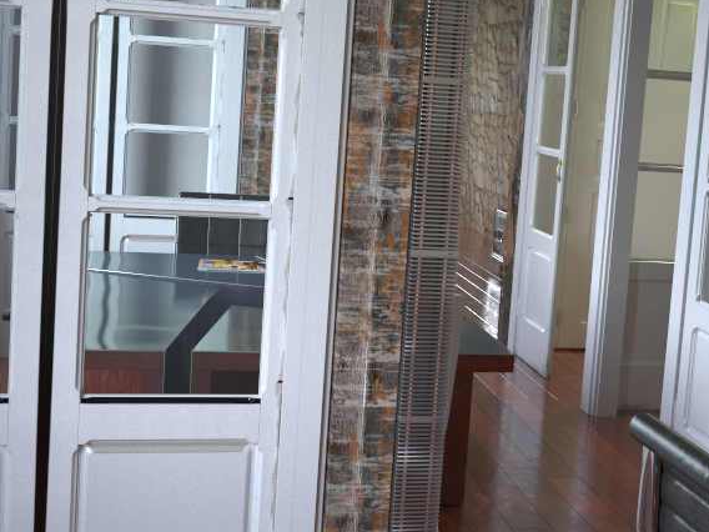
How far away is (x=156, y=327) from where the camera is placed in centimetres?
254

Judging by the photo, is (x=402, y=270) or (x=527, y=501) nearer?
(x=402, y=270)

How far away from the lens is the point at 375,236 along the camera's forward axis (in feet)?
8.36

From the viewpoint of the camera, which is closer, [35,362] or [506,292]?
[35,362]

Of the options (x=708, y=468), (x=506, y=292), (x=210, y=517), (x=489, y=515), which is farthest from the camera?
(x=506, y=292)

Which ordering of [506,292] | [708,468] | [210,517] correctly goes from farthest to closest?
1. [506,292]
2. [210,517]
3. [708,468]

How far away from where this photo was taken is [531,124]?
237 inches

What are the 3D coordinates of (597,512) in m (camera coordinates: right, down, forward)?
(0.87, 0.88, 3.97)

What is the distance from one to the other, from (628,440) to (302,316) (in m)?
2.68

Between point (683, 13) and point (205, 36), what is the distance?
320 cm

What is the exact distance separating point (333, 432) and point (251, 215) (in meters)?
0.54

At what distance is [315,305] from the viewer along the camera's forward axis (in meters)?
2.56

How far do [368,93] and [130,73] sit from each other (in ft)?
1.73

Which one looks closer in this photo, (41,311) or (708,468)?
(708,468)

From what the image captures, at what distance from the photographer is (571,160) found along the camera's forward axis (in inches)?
244

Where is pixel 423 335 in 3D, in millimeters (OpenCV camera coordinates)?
(163, 161, 2597)

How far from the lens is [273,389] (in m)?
2.59

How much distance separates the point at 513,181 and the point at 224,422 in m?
4.08

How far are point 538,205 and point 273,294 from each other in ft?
11.9

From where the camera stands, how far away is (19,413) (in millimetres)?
2506

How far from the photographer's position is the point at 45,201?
7.98 feet

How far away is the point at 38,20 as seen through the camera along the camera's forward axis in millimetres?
2363

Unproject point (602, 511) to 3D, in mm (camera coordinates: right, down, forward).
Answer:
(890, 877, 3985)
